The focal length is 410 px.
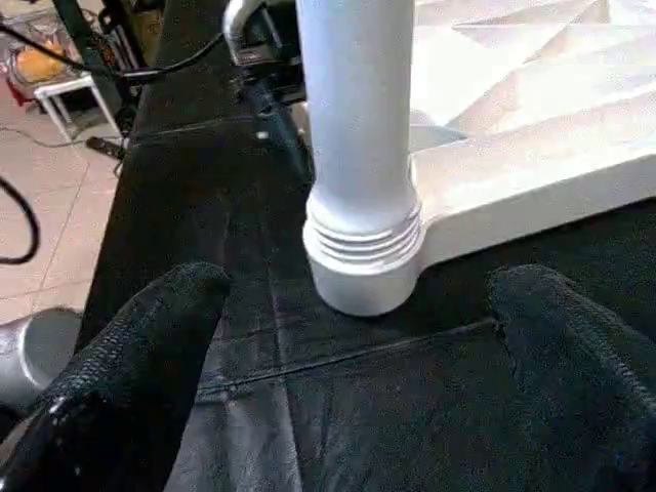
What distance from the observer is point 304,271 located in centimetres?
27.0

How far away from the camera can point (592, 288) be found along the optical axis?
234mm

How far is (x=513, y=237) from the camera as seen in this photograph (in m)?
0.264

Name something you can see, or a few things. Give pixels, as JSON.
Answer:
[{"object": "leg", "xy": [359, 122]}]

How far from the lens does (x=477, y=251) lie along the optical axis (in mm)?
263
